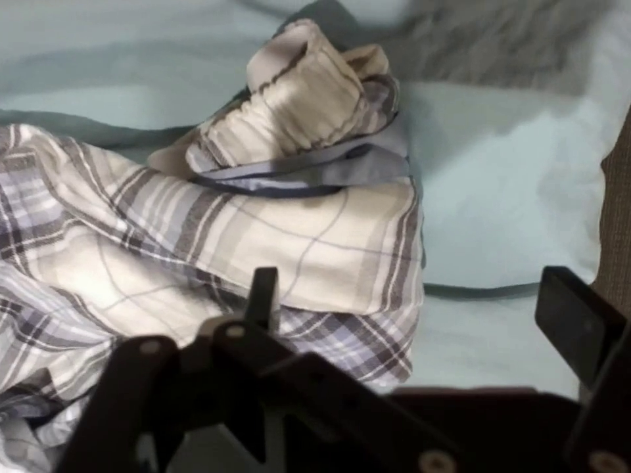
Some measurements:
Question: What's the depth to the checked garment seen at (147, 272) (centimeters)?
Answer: 26

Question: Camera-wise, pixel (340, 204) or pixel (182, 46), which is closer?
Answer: pixel (340, 204)

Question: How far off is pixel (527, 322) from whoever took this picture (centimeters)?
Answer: 34

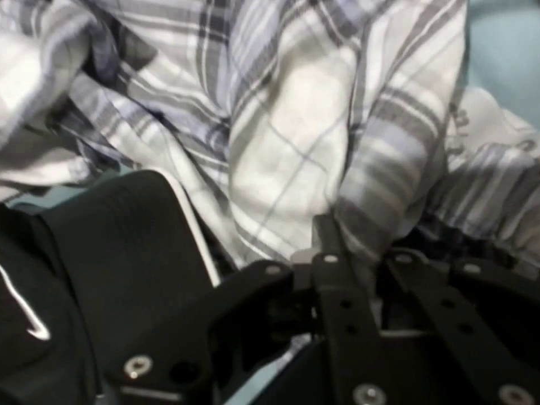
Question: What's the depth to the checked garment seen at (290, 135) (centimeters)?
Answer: 18

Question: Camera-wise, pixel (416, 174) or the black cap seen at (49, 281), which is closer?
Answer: pixel (416, 174)

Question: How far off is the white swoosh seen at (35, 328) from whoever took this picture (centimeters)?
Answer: 22

